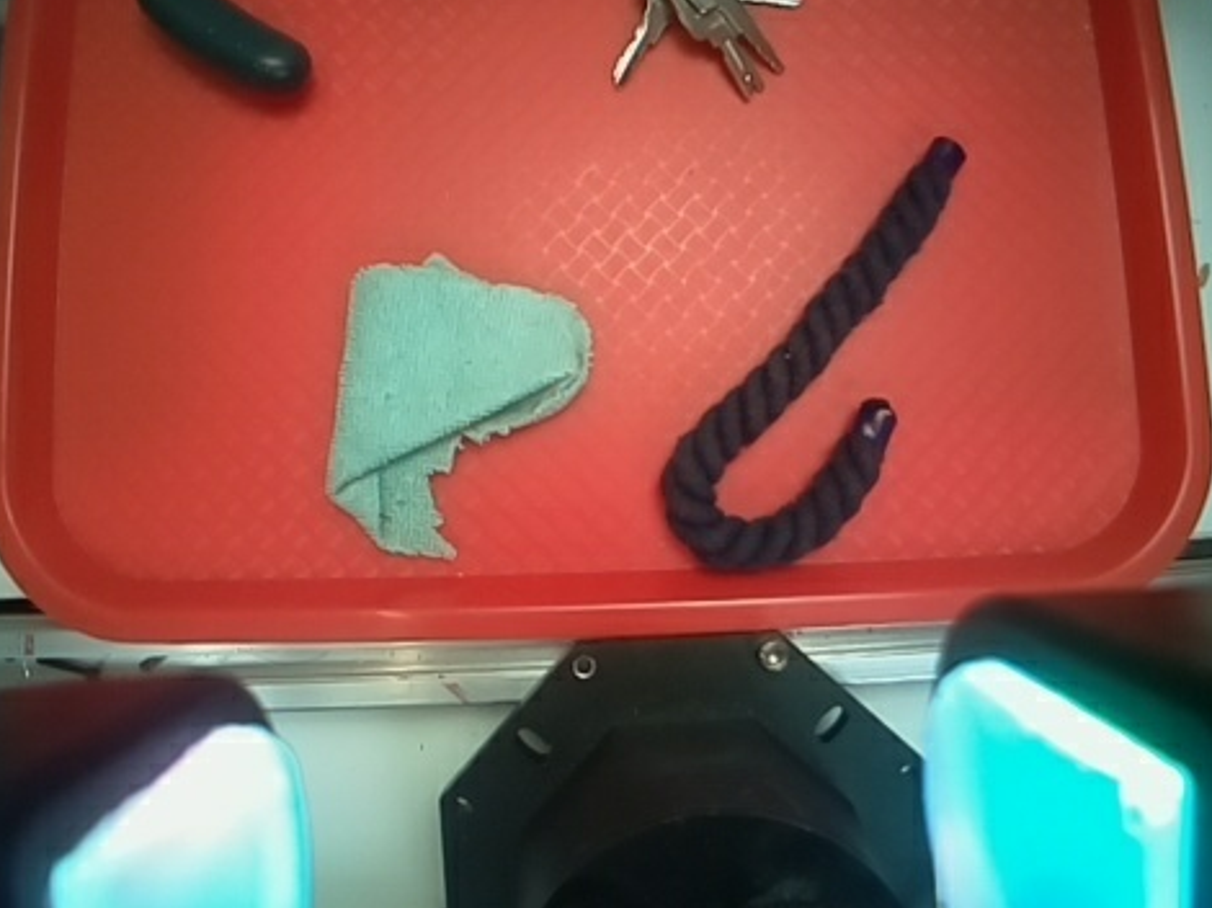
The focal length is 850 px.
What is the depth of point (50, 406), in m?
0.278
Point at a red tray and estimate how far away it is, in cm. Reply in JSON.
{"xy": [1133, 140], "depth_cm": 29.2}
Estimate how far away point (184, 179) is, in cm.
28.7
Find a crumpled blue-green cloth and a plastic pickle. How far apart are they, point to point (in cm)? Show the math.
Crumpled blue-green cloth: pixel (447, 398), depth ≈ 27.2 cm
Plastic pickle: pixel (217, 27), depth ≈ 27.3 cm
Gap in the image plane ≈ 14.5 cm
Depth gap = 27.3 − 27.2 = 0.1 cm
Distance = √(gap in the image plane² + depth gap²) = √(14.5² + 0.1²) = 14.5 cm
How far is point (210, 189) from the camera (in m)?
0.287
